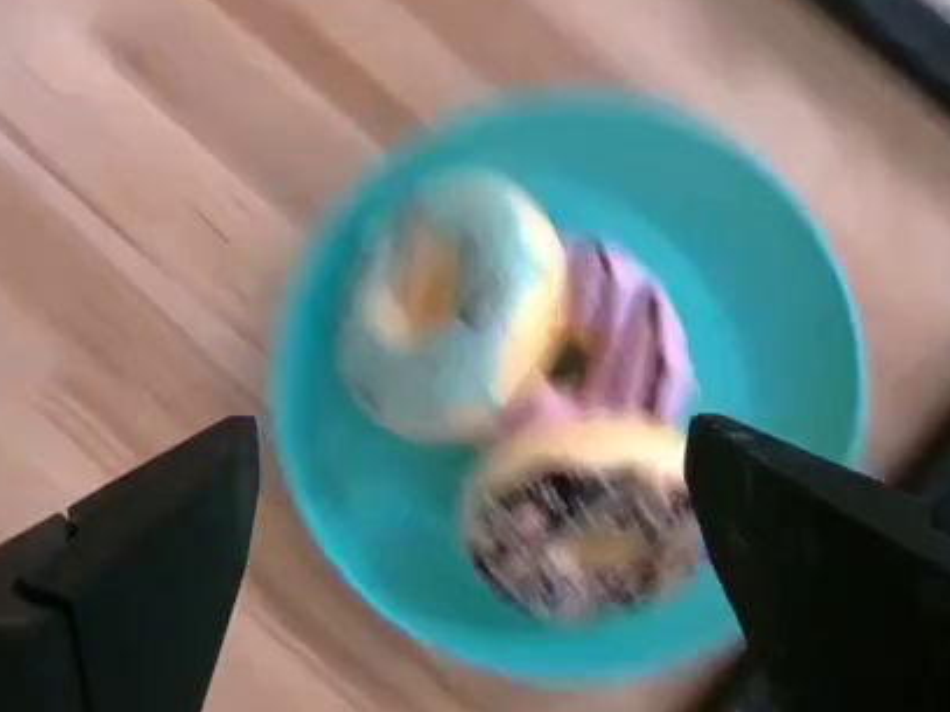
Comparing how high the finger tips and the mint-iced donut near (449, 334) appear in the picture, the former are lower.
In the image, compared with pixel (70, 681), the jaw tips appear higher.
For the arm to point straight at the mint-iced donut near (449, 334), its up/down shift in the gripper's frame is 3 cm down.
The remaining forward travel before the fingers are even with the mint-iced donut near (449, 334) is 11 cm.
